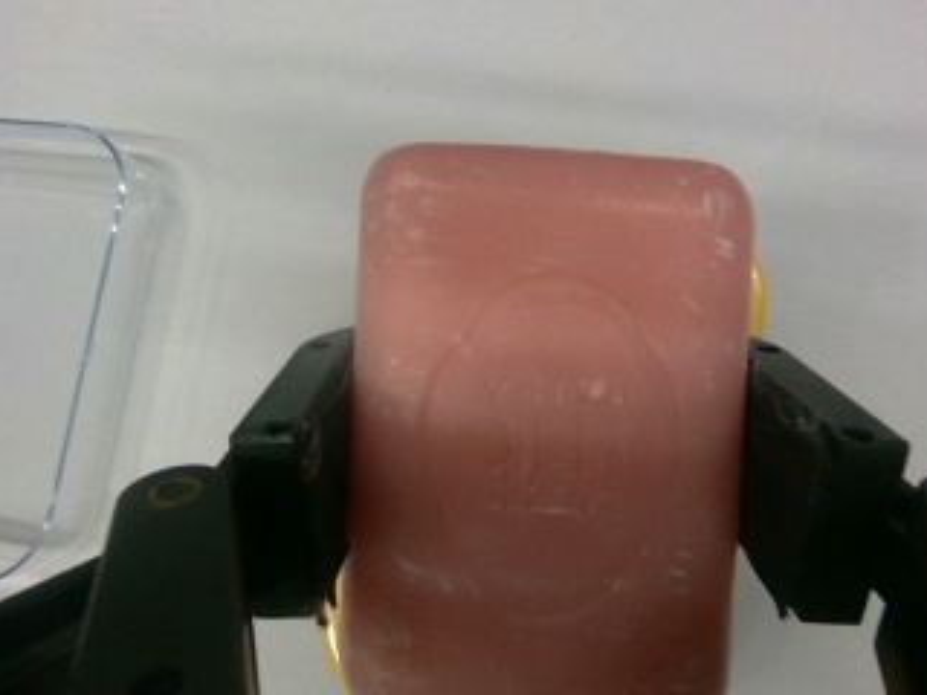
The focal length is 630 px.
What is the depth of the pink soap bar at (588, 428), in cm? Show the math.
Actual span ≈ 4.6 cm
Opposite edges: (354, 416), (739, 437)
Apparent span = √((739 − 354)² + (437 − 416)²) = 386 px
Depth = focal length × actual span / apparent span = 630 × 4.6 / 386 = 7.5 cm
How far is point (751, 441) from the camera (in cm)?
7.5
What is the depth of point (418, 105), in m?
0.207
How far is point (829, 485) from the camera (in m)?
0.063
